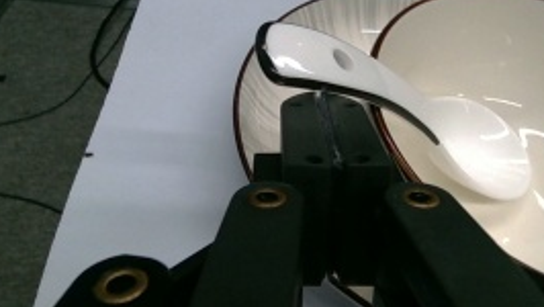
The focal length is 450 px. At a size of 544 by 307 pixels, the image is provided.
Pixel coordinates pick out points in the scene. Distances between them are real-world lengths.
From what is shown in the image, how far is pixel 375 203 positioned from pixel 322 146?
0.051ft

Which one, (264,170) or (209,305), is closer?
(209,305)

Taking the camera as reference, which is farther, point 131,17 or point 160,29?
point 131,17

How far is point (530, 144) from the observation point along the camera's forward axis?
17.0cm

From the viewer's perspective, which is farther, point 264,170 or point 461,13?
point 461,13

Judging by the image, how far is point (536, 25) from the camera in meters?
0.16

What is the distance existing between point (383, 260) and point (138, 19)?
206 mm

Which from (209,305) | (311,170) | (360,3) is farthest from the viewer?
(360,3)

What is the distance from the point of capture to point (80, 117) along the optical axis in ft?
3.34

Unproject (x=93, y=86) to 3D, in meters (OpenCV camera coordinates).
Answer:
(-0.429, -0.161, 1.074)

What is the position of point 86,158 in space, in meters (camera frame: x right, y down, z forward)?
(-0.075, 0.002, 0.184)

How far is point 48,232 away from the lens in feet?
2.81

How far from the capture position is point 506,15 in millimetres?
156

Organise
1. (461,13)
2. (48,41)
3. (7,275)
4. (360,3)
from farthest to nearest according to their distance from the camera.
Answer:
(48,41) → (7,275) → (360,3) → (461,13)

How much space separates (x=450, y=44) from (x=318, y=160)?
0.10 metres

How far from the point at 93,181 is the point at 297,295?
0.466 ft

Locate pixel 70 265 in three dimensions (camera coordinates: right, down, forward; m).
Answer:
(-0.069, 0.038, 0.157)

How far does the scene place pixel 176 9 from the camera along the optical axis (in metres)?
0.25

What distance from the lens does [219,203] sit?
177mm

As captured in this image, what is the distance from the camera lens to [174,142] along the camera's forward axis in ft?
0.64

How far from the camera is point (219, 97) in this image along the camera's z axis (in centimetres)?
21.1

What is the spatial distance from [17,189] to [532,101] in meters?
0.96

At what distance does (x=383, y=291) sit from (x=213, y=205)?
10.5 cm
